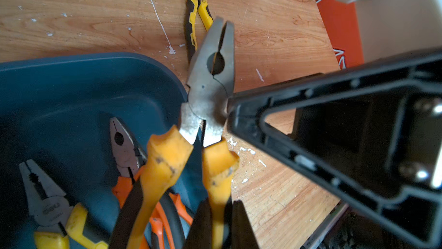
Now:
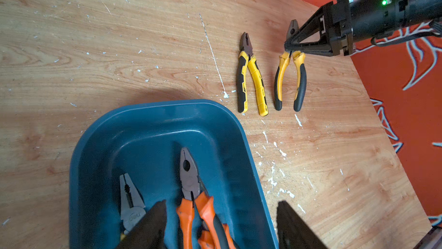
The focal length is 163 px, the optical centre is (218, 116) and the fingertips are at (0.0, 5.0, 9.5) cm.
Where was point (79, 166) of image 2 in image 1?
out of view
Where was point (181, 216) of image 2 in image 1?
[118, 196]
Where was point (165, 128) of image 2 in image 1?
[88, 96]
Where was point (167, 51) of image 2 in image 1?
out of view
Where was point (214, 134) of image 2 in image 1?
[157, 98]
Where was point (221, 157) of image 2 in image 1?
[168, 124]
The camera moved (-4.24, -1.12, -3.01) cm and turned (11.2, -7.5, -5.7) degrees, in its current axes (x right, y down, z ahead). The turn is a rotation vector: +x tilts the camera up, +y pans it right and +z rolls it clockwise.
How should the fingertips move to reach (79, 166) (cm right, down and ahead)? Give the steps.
Same point in image 1: out of view, so can't triangulate
Depth: about 12.5 cm
Right of the camera: about -10.6 cm
Down from the camera: about 3.6 cm
Offset = (right, down, depth) - fingertips = (-10.6, 3.6, 12.5) - (0.0, 5.0, 9.5) = (-10.6, -1.4, 3.0) cm
If I closed now, would that point be between the fingertips? no
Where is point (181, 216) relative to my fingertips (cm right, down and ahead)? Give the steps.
Same point in image 1: (118, 196)
Lens distortion: small
Without the rotation = (118, 196) rotated by (-11.2, 7.5, 5.7) degrees = (127, 222)
Parallax in x = 127 - 181 = -54 px
Pixels from centre = 127 - 218 = -91 px
Depth = (focal length * move right - pixels from centre * move ahead) / parallax = (163 * (-4.24) - (-91) * (-3.01)) / (-54) = (-691.12 - 273.91) / (-54) = -965.03 / (-54) = 17.9 cm
Right of the camera: about -4.1 cm
Down from the camera: about 10.3 cm
Offset = (right, down, depth) - fingertips = (-4.1, 10.3, 17.9) - (0.0, 5.0, 9.5) = (-4.1, 5.3, 8.4) cm
If I closed now, would that point be between the fingertips? no
